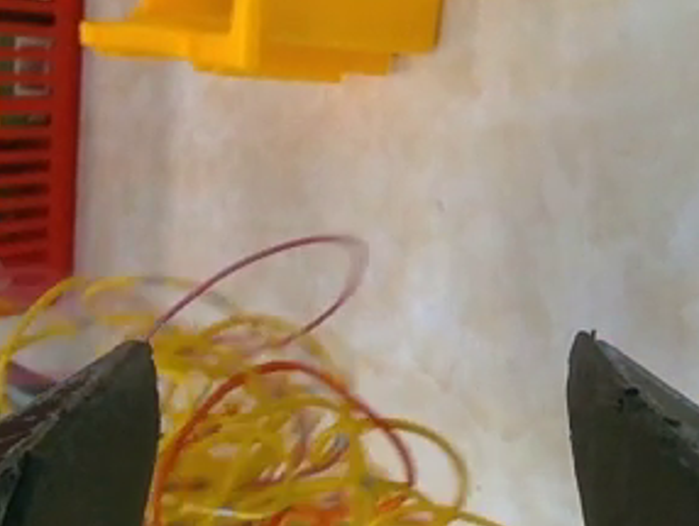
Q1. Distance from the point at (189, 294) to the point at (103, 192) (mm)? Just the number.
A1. 142

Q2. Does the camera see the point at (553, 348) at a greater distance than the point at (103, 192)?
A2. no

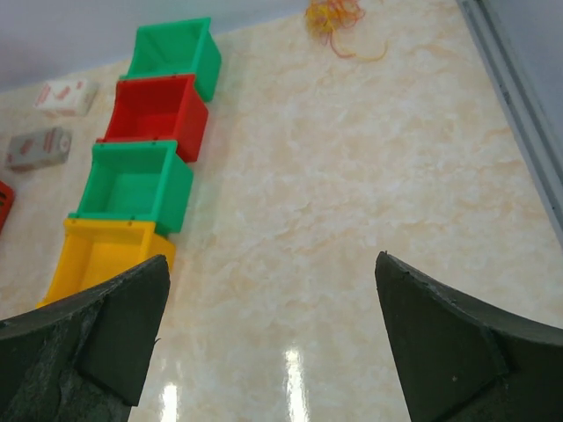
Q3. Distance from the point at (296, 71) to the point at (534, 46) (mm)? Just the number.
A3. 348

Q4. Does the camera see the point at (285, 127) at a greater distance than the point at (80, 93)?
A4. no

